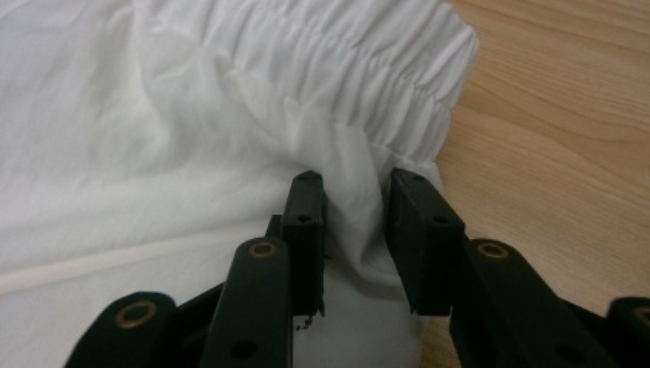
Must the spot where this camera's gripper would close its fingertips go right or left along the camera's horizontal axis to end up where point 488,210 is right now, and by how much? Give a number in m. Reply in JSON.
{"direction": "right", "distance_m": 0.047}

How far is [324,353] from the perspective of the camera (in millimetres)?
80

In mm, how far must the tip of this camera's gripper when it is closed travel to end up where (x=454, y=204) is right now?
36

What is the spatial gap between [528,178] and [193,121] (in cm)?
11.9

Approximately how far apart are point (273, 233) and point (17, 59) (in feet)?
0.51

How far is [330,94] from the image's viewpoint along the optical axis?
3.94 inches

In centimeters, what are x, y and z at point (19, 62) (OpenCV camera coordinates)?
(-13.4, -5.3, 14.6)

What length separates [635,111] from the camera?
0.421 feet

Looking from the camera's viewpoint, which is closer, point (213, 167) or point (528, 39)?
point (213, 167)

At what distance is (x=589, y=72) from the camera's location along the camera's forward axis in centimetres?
13.7

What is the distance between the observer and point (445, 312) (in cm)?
7.6

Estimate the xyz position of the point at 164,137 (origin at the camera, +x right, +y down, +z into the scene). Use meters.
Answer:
(-0.054, -0.016, 0.112)

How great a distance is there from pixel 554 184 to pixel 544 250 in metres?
0.03

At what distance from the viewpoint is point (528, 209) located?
0.11 metres

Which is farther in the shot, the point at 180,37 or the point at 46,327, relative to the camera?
the point at 180,37

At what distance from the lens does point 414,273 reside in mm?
76

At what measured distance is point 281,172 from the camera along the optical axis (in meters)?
0.10

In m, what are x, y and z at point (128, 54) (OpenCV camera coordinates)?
(-0.087, -0.057, 0.146)

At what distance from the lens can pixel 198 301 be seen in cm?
6.5

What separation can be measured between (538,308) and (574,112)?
11.0 cm

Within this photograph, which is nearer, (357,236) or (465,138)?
(357,236)

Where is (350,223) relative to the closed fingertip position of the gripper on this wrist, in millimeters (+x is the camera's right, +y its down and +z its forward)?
(-2, 4, -22)

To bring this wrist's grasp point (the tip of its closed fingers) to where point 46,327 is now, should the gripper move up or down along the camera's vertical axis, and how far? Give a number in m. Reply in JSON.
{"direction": "down", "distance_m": 0.031}

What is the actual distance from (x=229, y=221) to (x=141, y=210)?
0.03 metres

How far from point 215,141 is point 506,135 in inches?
4.20
